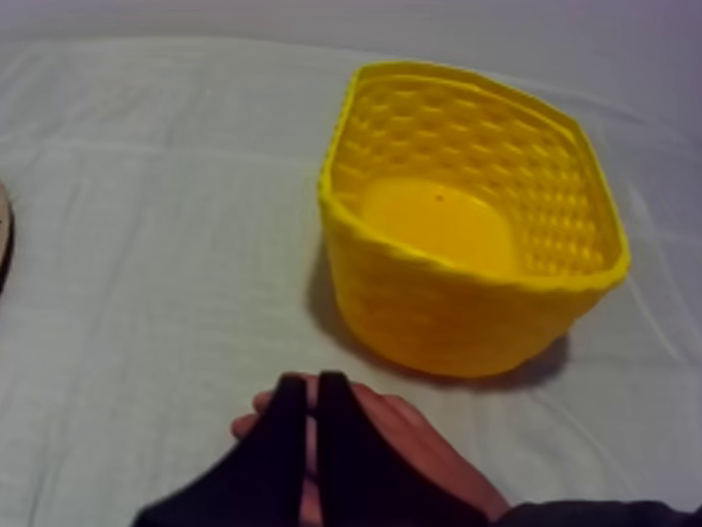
Looking at the point at (x=133, y=149) and the point at (x=636, y=62), the camera sits closer to the point at (x=133, y=149).
In this image, the depth of the point at (x=642, y=206) is roughly 49 cm.
From the lens, the point at (x=114, y=449) is about 25 cm away.
The point at (x=11, y=170) is at a depth of 37 cm.
The point at (x=659, y=344) sits 37 cm from the camera.
A straight line from the point at (x=114, y=449) to the point at (x=642, y=206) would be 50 cm long.
The actual distance between the point at (x=11, y=170) and the point at (x=659, y=344) is close to 53 cm.
The point at (x=202, y=331) appears at a camera distance of 31 cm.
